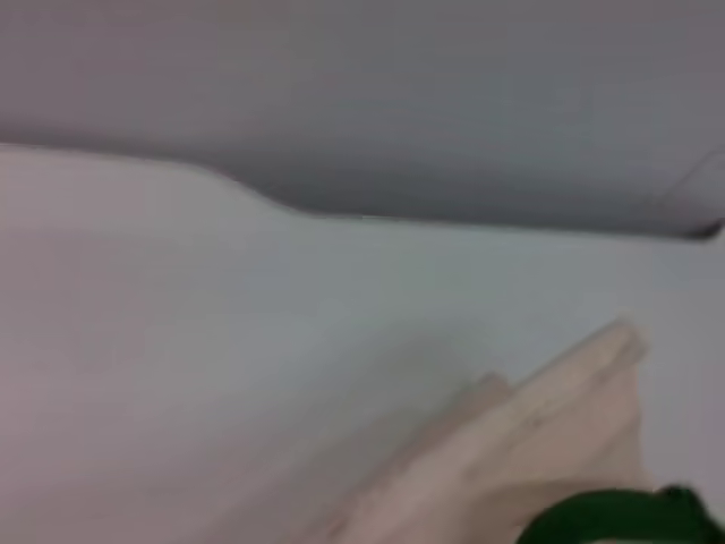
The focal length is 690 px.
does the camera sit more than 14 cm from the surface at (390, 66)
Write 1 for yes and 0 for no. 1
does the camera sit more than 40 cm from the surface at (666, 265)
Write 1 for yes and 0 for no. 1
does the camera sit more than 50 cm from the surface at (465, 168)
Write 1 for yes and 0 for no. 0
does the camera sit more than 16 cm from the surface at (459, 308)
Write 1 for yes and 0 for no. 1
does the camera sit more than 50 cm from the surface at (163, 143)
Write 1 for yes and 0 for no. 0
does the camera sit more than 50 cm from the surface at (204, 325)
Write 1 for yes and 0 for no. 0
